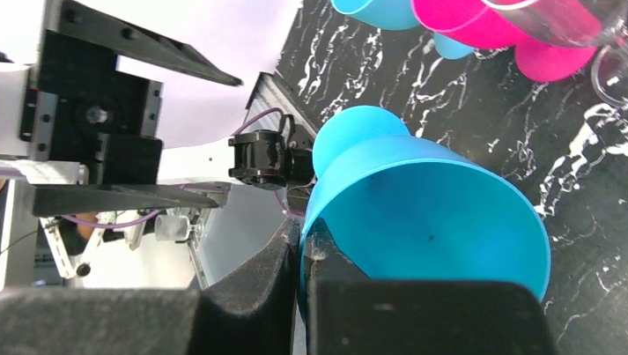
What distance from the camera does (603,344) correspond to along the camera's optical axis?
1.012ft

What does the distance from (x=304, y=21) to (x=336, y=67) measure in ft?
0.51

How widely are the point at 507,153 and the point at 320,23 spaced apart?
0.43m

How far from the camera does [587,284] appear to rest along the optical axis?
32.2 cm

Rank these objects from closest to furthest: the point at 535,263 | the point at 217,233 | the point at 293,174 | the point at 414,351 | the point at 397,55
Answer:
the point at 414,351
the point at 535,263
the point at 397,55
the point at 293,174
the point at 217,233

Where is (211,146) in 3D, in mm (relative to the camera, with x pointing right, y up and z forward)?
(-152, 46, 572)

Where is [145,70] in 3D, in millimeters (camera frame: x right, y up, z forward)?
(-321, 205, 734)

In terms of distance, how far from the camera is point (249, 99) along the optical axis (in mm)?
874

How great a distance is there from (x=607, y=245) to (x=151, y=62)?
0.39 m

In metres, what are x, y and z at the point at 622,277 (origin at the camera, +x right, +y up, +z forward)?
(0.252, -0.082, 0.302)

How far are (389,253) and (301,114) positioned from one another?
54.1 cm

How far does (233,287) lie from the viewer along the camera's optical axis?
0.08m

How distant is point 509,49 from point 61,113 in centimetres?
41.3

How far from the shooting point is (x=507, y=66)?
1.301 feet

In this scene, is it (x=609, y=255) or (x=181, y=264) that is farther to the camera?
(x=181, y=264)

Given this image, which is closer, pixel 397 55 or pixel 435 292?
pixel 435 292

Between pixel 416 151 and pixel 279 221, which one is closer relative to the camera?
pixel 416 151

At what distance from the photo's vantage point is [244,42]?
0.78m

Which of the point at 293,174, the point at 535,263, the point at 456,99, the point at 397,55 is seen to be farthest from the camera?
the point at 293,174

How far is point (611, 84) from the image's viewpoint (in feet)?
1.05

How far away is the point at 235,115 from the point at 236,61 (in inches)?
5.28

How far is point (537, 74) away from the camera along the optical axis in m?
0.37

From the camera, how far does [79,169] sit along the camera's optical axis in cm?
29.2
